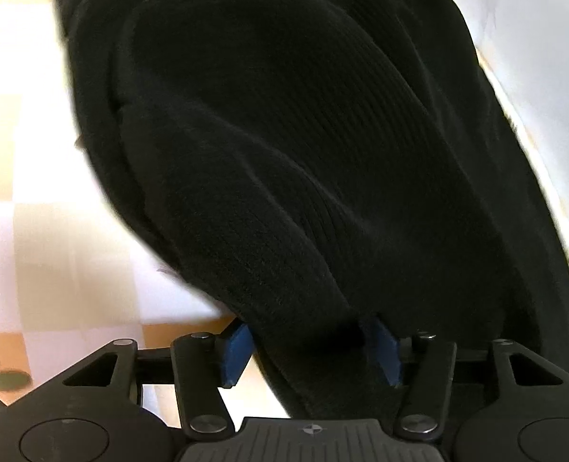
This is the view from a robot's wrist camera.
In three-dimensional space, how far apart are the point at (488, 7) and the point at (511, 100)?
14.8 cm

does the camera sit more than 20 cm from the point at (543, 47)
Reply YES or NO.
YES

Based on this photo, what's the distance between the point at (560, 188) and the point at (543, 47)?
25.4 cm

